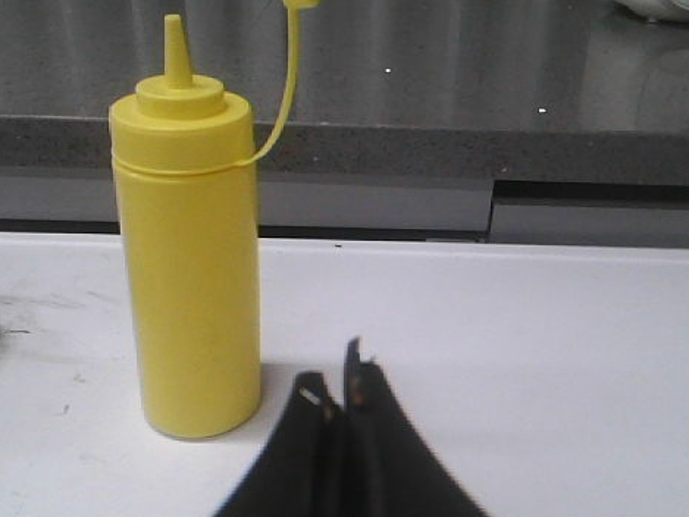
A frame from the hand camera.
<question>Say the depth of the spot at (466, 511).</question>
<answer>Approximately 7.6 cm.</answer>
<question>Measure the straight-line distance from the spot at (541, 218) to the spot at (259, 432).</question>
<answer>Approximately 29.5 cm.</answer>
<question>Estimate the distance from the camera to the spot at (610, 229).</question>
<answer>Approximately 56.3 cm.</answer>
